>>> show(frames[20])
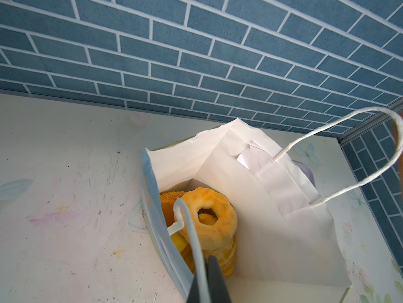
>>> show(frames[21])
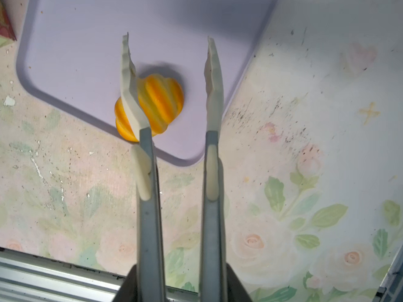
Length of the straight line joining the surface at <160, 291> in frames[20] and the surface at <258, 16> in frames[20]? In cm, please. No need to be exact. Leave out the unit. 52
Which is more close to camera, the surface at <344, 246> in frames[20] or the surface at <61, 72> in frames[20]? surface at <61, 72> in frames[20]
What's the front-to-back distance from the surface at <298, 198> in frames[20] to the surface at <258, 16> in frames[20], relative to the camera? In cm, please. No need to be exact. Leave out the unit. 17
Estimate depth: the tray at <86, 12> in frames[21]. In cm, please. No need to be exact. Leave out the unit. 24
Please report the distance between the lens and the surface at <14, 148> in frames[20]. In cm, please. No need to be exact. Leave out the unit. 37
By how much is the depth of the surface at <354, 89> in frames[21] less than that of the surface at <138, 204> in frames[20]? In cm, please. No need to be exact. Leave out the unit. 8
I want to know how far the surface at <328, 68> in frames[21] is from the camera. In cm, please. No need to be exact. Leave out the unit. 28
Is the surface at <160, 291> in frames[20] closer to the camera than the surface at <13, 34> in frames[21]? No
